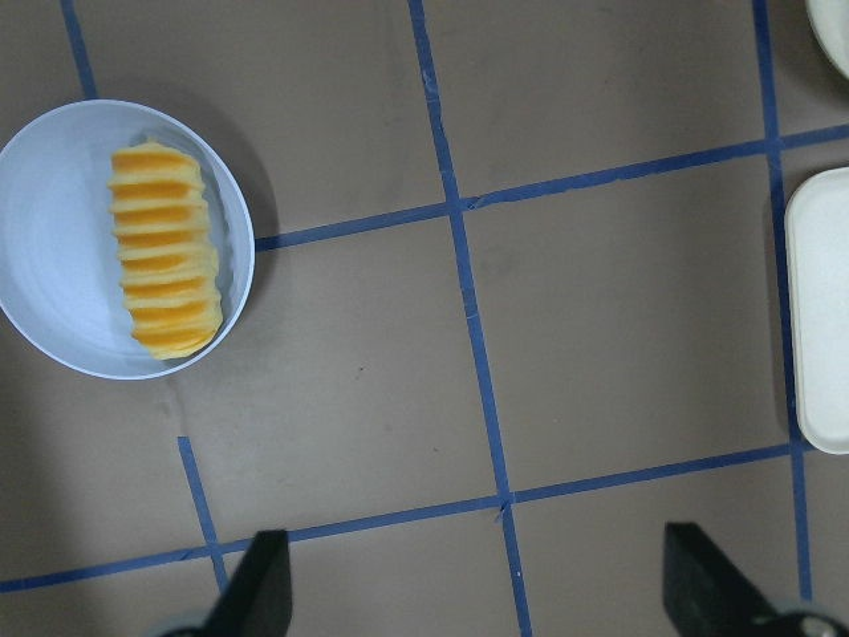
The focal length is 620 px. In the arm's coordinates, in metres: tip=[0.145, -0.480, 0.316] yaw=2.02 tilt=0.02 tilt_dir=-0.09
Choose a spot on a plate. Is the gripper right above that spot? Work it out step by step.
Plate: at (60, 268)
Where the gripper would land: (447, 341)
Offset right in the picture ≈ -0.292 m
Offset up in the picture ≈ 0.062 m
Picture right, in the arm's axes = (cos(yaw), sin(yaw)) = (cos(2.02), sin(2.02)) = (-0.434, 0.901)
Picture up, in the arm's axes = (-sin(yaw), cos(yaw)) = (-0.901, -0.434)
Move = offset right × picture right + offset up × picture up = -0.292 × (-0.434, 0.901) + 0.062 × (-0.901, -0.434) = (0.071, -0.290) m
New position = tip + move = (0.145, -0.480) + (0.071, -0.290) = (0.216, -0.770) m
Distance to move = √(0.071² + (-0.290)²) = 0.299 m
Lined up (within 0.02 m)? 0.299 ≥ 0.02, so no
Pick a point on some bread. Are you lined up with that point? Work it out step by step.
Bread: at (166, 252)
Where the gripper would land: (447, 341)
Offset right in the picture ≈ -0.192 m
Offset up in the picture ≈ 0.073 m
Picture right, in the arm's axes = (cos(yaw), sin(yaw)) = (cos(2.02), sin(2.02)) = (-0.434, 0.901)
Picture up, in the arm's axes = (-sin(yaw), cos(yaw)) = (-0.901, -0.434)
Move = offset right × picture right + offset up × picture up = -0.192 × (-0.434, 0.901) + 0.073 × (-0.901, -0.434) = (0.018, -0.205) m
New position = tip + move = (0.145, -0.480) + (0.018, -0.205) = (0.163, -0.685) m
Distance to move = √(0.018² + (-0.205)²) = 0.206 m
Lined up (within 0.02 m)? 0.206 ≥ 0.02, so no
